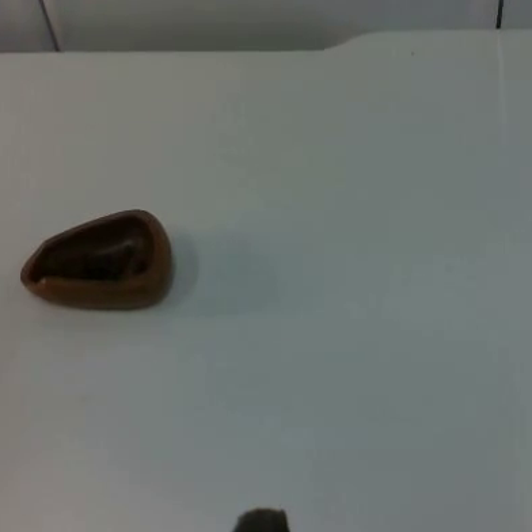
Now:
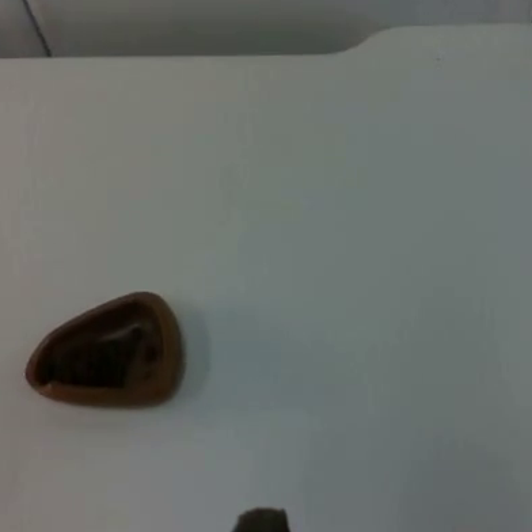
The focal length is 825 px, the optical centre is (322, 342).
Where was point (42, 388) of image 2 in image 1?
[37, 285]
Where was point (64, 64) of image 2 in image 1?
[74, 55]
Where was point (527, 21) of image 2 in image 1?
[492, 27]
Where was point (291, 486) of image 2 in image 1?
[272, 371]
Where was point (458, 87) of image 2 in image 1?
[430, 73]
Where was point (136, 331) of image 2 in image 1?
[128, 248]
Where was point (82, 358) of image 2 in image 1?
[75, 266]
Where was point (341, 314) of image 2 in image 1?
[323, 237]
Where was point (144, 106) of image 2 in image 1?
[146, 85]
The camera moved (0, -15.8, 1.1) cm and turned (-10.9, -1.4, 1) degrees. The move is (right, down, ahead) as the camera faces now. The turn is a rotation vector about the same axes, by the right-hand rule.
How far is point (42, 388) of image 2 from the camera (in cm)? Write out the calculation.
In image 1: (37, 285)
Lens distortion: small
With the camera's turn undone = (37, 285) rotated by (10.9, 1.4, -1) degrees = (49, 129)
Shift in y = 129 - 388 = -259 px
Pixels from centre = 129 - 342 = -213 px
Depth = (focal length * move down - pixels from centre * move ahead) / shift = (825 * (-15.8) - (-213) * 1.1) / (-259) = (-13035 - (-234.3)) / (-259) = -12800.7 / (-259) = 49.4 cm
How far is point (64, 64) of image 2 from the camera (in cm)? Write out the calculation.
In image 1: (74, 55)
Lens distortion: small
With the camera's turn undone = (74, 55) rotated by (10.9, 1.4, -1) degrees = (68, -128)
Shift in y = -128 - 64 = -192 px
Pixels from centre = -128 - 342 = -470 px
Depth = (focal length * move down - pixels from centre * move ahead) / shift = (825 * (-15.8) - (-470) * 1.1) / (-192) = (-13035 - (-517)) / (-192) = -12518 / (-192) = 65.2 cm
